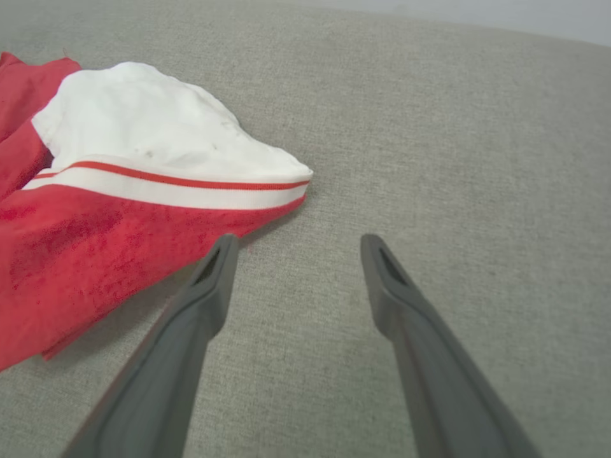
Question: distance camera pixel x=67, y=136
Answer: Pixel x=67, y=136 sits about 0.156 metres away.

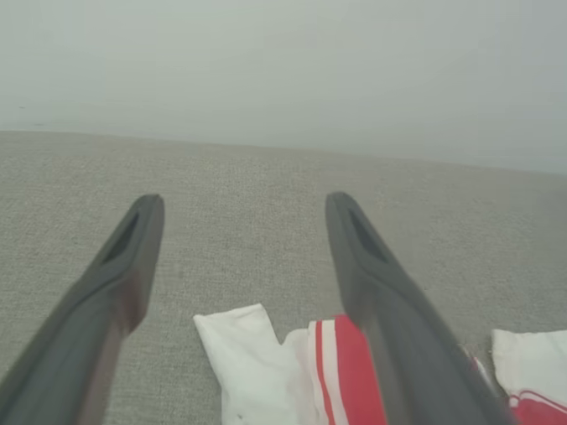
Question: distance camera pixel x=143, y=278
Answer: Pixel x=143, y=278 sits about 0.084 metres away.

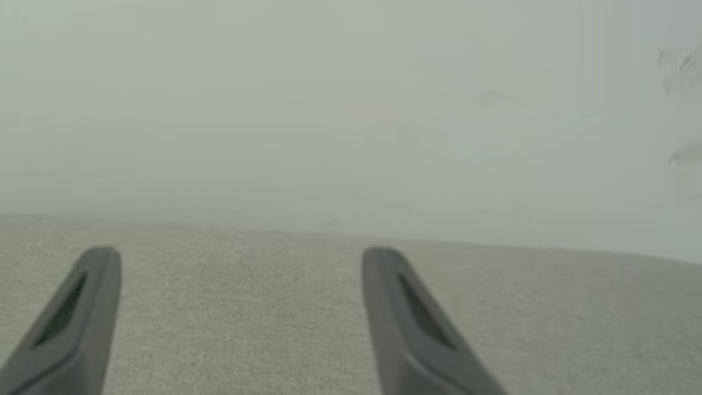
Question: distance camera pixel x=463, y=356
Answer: Pixel x=463, y=356 sits about 0.085 metres away.

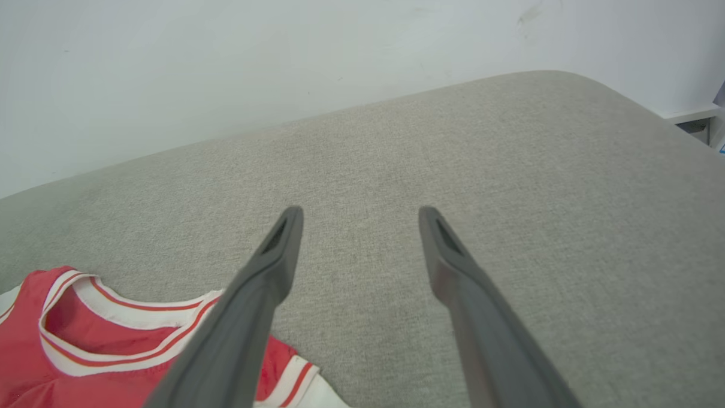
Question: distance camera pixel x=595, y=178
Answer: Pixel x=595, y=178 sits about 0.236 metres away.

